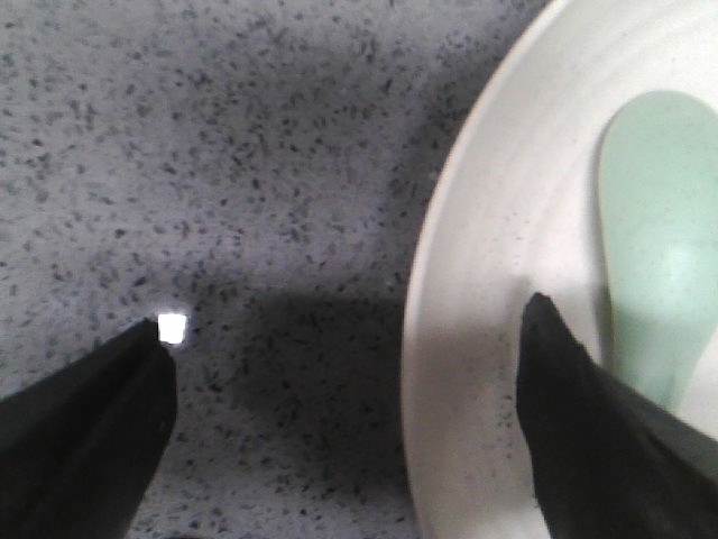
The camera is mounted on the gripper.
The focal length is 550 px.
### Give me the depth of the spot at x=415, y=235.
0.141 meters

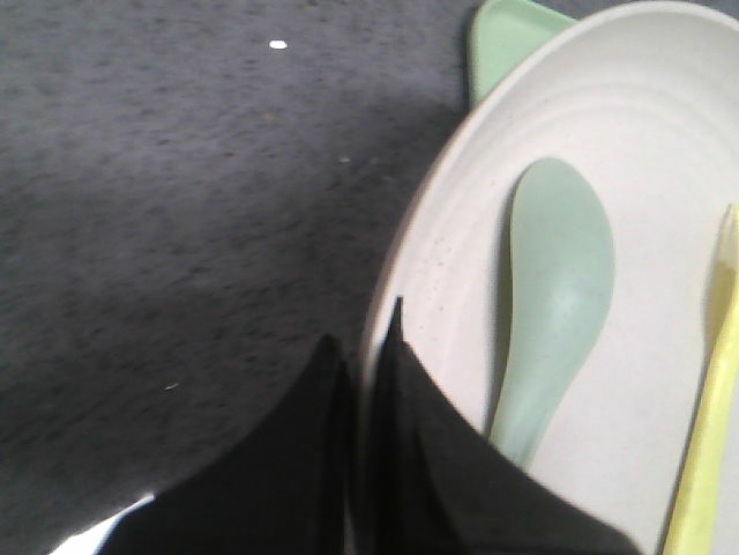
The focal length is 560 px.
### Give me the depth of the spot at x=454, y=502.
0.064 meters

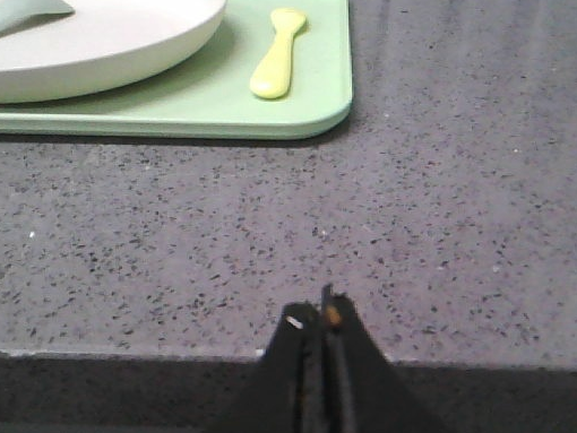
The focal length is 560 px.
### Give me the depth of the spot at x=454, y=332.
0.177 meters

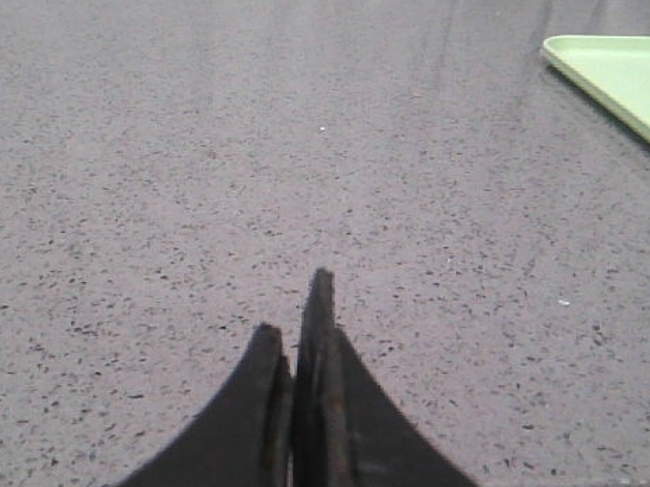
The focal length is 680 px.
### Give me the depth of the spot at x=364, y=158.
0.349 meters

